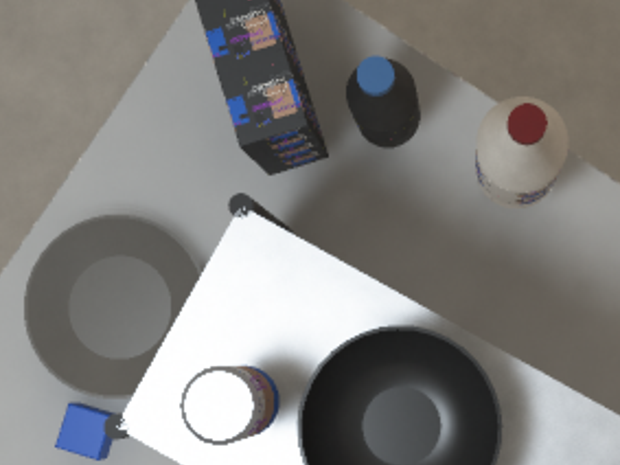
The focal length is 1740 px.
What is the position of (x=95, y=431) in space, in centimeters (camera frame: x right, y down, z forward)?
(-19.2, 17.8, 158.4)

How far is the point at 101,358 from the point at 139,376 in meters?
0.041

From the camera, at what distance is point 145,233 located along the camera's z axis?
1.617m

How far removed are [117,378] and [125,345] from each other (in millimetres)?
32

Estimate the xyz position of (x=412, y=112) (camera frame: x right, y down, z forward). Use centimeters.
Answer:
(8.9, -10.3, 150.6)

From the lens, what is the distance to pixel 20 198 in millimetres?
2438

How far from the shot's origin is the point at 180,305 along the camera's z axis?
1618mm

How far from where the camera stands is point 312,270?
130.1 cm

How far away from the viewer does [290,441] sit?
1293 millimetres

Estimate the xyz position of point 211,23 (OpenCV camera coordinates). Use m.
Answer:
(-0.080, -0.170, 1.426)

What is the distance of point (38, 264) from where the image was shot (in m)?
1.618

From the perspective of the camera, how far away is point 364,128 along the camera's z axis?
152.2 cm

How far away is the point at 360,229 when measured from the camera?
1618 millimetres

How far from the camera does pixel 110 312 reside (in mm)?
1628
